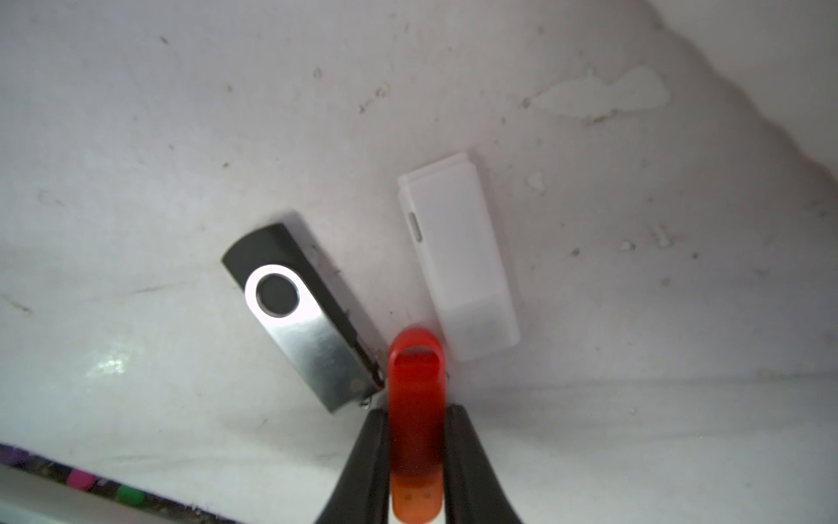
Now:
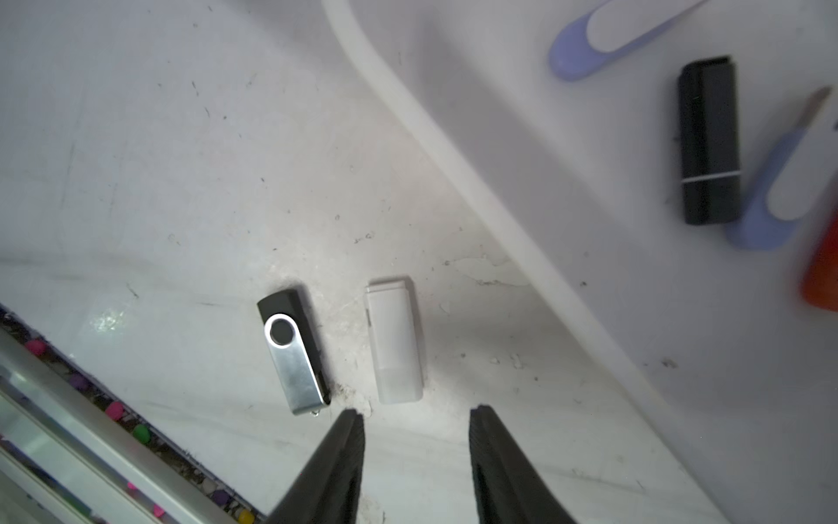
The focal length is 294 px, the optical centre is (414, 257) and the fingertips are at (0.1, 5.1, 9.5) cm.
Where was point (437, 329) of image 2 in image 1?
[528, 221]
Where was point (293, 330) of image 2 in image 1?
[294, 286]
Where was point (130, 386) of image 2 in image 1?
[77, 445]
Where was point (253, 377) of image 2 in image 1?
[255, 378]
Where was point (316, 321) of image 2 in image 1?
[329, 266]
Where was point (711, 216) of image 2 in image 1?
out of view
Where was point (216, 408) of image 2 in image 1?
[214, 438]
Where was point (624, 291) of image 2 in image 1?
out of view
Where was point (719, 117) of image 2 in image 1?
out of view
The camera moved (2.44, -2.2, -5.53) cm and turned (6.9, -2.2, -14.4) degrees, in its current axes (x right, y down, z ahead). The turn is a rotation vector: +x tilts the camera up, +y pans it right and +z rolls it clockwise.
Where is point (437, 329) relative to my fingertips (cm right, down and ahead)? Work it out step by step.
Match in image 1: (528, 221)
Lens distortion: small
Without the rotation = (528, 221) rotated by (-6.9, 2.2, 14.4) degrees = (542, 287)
Shift in x = 542 − 437 = 105 px
Pixels from centre = 542 − 414 = 128 px
Depth = (focal length × move right − pixels from centre × move ahead) / shift = (294 × 2.44 − 128 × (-5.53)) / 105 = (717.36 − (-707.84)) / 105 = 1425.2 / 105 = 13.6 cm
Right of the camera ≈ 1.1 cm
Down from the camera ≈ 3.1 cm
Offset = (right, down, depth) − fingertips = (1.1, 3.1, 13.6) − (0.1, 5.1, 9.5) = (1.0, -2.0, 4.1) cm
If I closed now, would that point be between the fingertips? no
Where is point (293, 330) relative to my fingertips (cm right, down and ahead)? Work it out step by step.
Match in image 1: (294, 286)
Lens distortion: small, but non-square pixels can throw off triangulation
Depth ≈ 13.3 cm
Right of the camera ≈ -5.5 cm
Down from the camera ≈ 3.1 cm
Offset = (right, down, depth) − fingertips = (-5.5, 3.1, 13.3) − (0.1, 5.1, 9.5) = (-5.6, -2.0, 3.8) cm
If I closed now, would that point be between the fingertips? no
